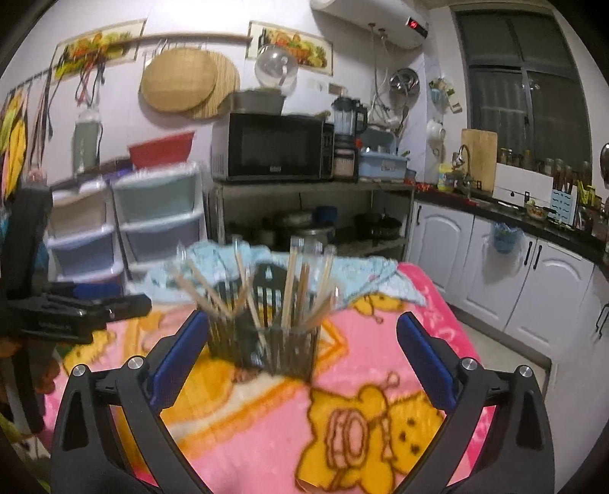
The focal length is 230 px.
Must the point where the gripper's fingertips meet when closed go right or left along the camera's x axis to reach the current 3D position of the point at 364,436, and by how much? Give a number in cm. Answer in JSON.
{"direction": "right", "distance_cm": 8.0}

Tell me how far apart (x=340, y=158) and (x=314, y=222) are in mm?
341

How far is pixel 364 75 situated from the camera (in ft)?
4.268

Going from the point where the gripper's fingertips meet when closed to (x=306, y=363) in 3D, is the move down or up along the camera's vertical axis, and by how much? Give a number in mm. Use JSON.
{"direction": "down", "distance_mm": 123}

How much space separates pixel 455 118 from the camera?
138.1 centimetres

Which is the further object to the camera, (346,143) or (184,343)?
(346,143)

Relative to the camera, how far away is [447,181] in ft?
5.025

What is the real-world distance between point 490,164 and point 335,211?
4.192ft

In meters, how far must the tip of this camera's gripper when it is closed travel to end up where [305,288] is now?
0.162

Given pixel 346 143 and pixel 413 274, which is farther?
pixel 346 143

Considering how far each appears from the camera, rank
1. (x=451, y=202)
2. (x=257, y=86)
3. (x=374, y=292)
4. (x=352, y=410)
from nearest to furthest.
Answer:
(x=352, y=410)
(x=374, y=292)
(x=257, y=86)
(x=451, y=202)

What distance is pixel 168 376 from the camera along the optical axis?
0.223 feet

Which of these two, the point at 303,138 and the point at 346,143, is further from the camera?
the point at 346,143

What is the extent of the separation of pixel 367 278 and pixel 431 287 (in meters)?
0.195

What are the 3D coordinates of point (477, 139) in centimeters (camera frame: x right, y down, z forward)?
(133.3, -83.9, 126.1)

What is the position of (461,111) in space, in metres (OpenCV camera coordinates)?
(1.290, -1.119, 1.314)

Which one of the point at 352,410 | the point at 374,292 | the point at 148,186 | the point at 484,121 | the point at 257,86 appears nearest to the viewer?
the point at 352,410

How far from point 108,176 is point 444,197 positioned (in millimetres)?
1646

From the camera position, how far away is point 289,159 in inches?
34.33

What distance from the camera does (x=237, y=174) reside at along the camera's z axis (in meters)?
0.798

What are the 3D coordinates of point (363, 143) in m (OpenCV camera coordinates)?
(0.356, -0.622, 1.234)

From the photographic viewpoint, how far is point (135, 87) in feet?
2.272

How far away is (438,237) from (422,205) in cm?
22.8

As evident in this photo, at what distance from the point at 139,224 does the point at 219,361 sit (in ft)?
2.040

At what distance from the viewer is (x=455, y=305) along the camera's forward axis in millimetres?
1223

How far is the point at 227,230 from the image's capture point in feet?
3.675

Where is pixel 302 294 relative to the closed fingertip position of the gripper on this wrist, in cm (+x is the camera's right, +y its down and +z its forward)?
(-0.1, 2.2, 16.7)
